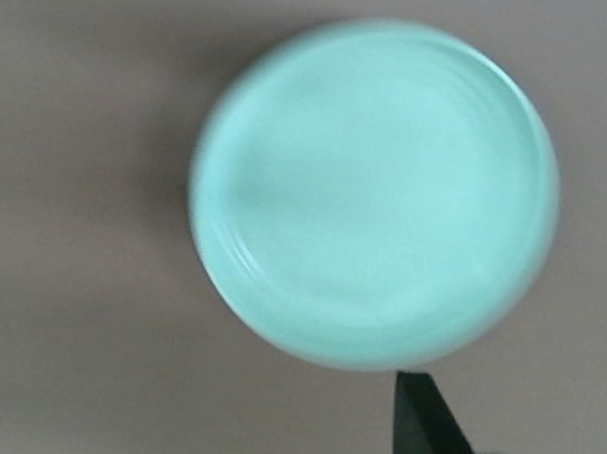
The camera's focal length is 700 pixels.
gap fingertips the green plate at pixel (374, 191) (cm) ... 25.2
